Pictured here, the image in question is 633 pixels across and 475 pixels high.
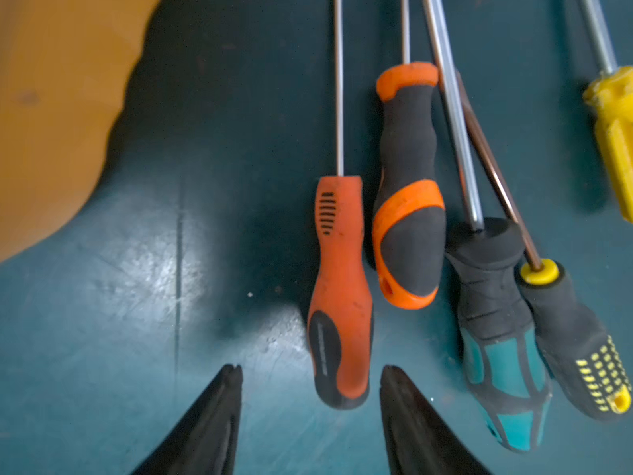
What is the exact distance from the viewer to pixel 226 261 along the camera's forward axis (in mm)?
103

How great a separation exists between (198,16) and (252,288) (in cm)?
8.9

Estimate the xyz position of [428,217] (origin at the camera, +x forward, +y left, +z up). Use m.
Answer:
(0.092, -0.038, 0.007)

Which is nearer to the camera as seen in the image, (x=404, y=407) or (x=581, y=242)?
(x=404, y=407)

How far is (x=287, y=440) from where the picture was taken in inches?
5.04

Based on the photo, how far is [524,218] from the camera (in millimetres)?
124

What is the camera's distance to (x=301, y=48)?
9.0 centimetres

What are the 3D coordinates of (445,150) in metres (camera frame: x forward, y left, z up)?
(0.110, -0.053, 0.034)

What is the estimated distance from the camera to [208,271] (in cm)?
10.2

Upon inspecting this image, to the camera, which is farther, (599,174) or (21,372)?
(599,174)

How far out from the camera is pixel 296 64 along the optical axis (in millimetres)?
91

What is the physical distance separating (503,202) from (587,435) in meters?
0.17

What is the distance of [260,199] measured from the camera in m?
0.10

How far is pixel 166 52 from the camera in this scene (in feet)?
0.27

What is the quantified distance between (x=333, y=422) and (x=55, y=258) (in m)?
0.13

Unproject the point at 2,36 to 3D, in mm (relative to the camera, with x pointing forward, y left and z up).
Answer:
(69, 84, 50)

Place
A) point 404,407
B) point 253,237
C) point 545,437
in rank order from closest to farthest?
point 404,407, point 253,237, point 545,437

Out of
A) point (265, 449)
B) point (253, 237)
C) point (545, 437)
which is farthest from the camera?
point (545, 437)

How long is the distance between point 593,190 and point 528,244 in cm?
4.7

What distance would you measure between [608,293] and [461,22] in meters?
0.15

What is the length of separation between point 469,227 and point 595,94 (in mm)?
74

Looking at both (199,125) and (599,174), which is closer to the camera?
(199,125)

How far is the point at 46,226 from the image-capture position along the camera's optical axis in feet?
0.28
